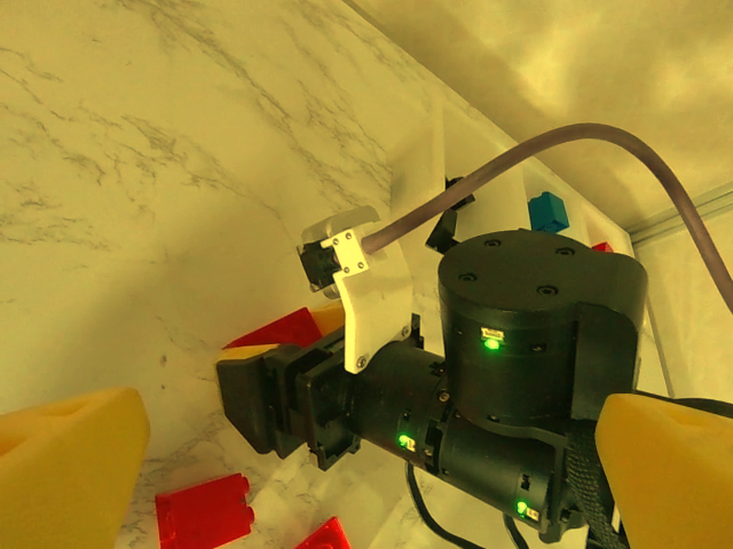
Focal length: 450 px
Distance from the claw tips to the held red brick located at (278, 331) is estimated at 215 millimeters.
